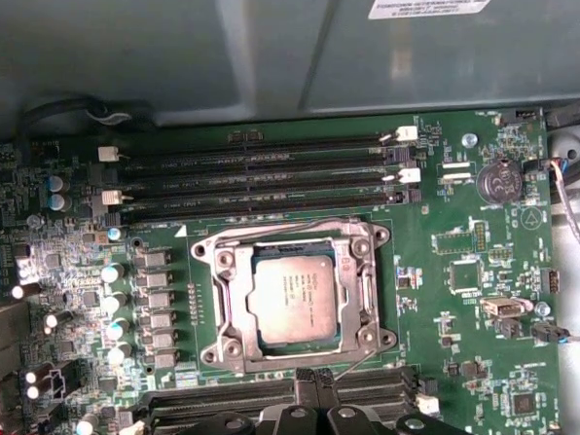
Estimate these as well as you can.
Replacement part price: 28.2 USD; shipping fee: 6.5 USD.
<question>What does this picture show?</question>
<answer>A close view from above of a green computer circuit board inside a metal case, with a gripper at the bottom edge.</answer>
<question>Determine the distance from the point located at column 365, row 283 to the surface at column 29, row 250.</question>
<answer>172 mm.</answer>
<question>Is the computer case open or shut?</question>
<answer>Open</answer>
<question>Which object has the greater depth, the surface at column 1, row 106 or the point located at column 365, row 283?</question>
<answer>The point located at column 365, row 283.</answer>
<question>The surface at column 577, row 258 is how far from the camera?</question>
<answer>226 mm.</answer>
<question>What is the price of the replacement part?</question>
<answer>The replacement part costs 28.2 USD.</answer>
